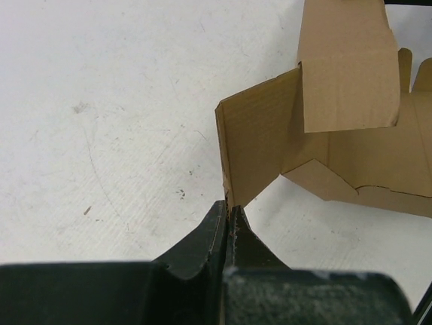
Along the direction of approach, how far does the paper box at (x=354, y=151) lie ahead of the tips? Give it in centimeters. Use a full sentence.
To be level with the paper box at (x=354, y=151), the gripper must still advance 13.4 cm.
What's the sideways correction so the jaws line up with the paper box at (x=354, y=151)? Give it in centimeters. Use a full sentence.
The side offset from the fingertips to the paper box at (x=354, y=151) works out to 12.1 cm to the right.
